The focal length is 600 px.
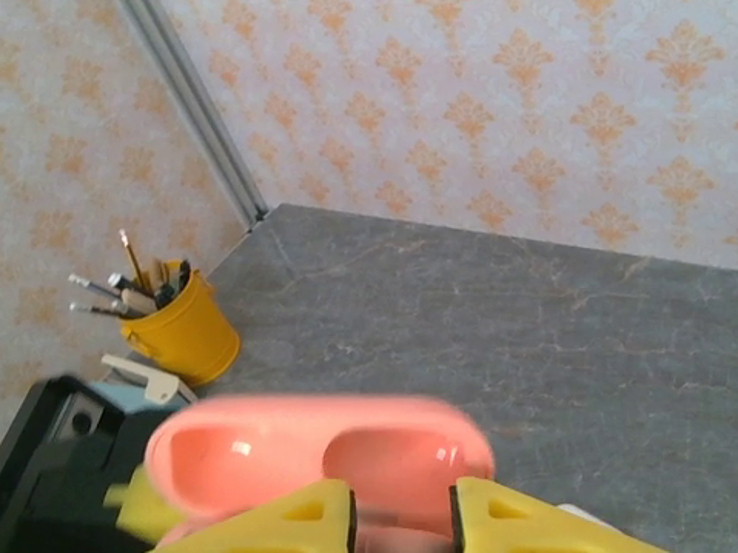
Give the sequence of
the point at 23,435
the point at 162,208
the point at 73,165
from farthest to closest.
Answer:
the point at 162,208 > the point at 73,165 > the point at 23,435

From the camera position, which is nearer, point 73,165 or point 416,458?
point 416,458

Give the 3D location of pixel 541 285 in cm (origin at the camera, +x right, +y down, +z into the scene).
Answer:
(18.7, 1.0, 64.2)

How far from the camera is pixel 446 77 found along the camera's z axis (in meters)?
0.621

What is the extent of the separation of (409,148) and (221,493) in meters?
0.647

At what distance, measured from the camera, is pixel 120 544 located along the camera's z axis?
0.394 ft

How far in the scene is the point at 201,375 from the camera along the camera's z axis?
69.3 centimetres

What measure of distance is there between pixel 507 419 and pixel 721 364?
7.57 inches

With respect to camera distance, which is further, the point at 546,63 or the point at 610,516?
the point at 546,63

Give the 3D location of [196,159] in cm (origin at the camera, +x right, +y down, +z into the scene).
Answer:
(-25.5, -17.4, 91.4)

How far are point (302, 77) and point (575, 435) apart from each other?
51.7 cm

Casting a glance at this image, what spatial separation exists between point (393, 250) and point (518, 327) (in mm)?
222

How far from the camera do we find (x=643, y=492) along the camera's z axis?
44.7 cm

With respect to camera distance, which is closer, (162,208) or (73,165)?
(73,165)

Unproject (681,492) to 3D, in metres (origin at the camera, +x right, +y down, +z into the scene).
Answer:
(0.236, 0.163, 0.436)

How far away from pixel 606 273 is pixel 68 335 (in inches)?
26.50

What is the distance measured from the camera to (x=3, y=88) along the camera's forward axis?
702mm

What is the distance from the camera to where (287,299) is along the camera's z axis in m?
0.769

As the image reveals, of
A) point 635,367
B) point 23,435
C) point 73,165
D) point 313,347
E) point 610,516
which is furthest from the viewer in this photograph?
point 73,165

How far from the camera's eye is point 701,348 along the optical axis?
520 millimetres

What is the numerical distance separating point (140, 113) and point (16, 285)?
0.896 feet

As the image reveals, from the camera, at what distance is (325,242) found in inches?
32.92

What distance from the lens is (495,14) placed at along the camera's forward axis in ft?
1.786
